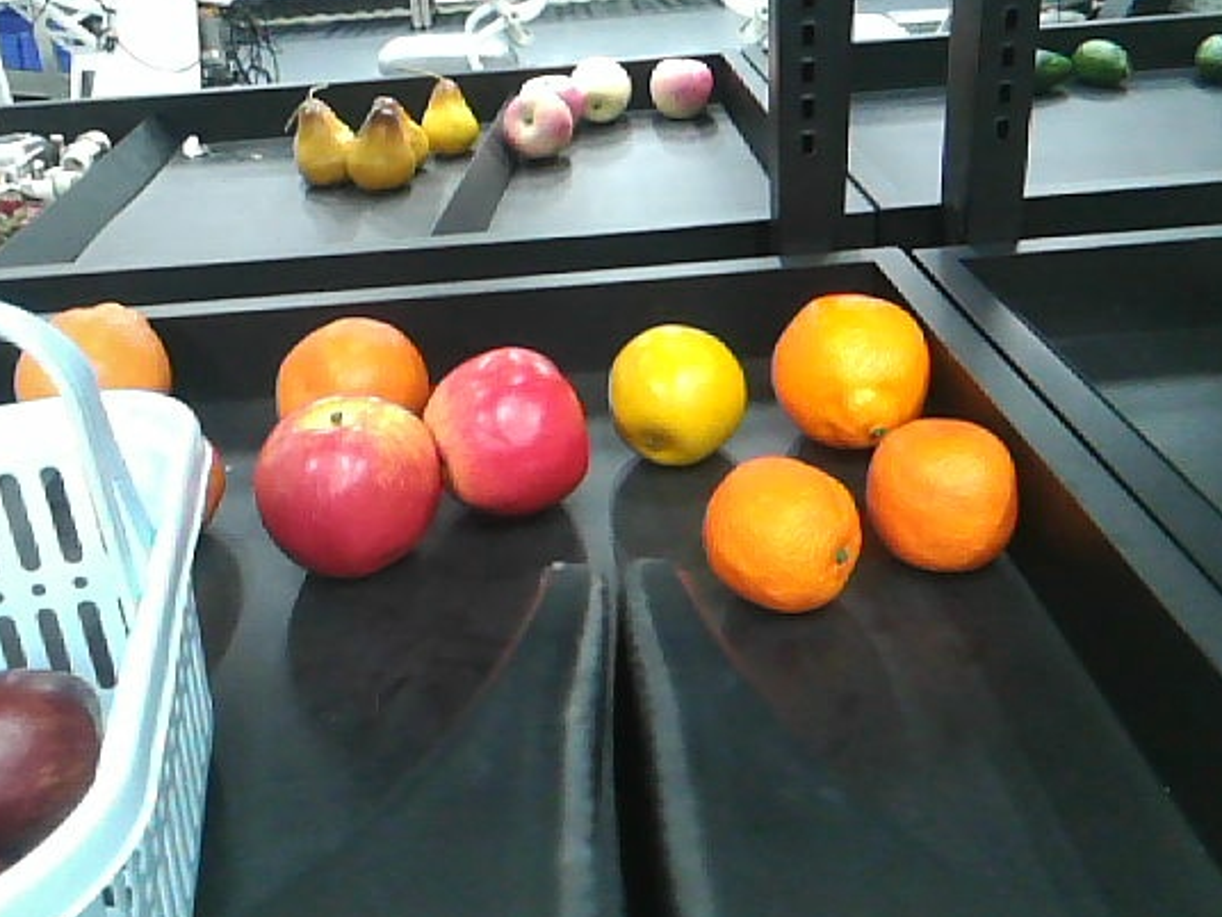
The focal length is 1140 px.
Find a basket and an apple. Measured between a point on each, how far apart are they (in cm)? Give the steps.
Basket: at (33, 550), depth ≈ 49.6 cm
Apple: at (347, 471), depth ≈ 57.2 cm
Offset across the image ≈ 12.0 cm
Depth offset = 57.2 - 49.6 = 7.6 cm
Total distance = √(offset across the image² + depth offset²) = √(12.0² + 7.6²) = 14.2 cm
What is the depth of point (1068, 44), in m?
1.507
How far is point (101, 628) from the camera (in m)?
0.511
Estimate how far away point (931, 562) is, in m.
0.559
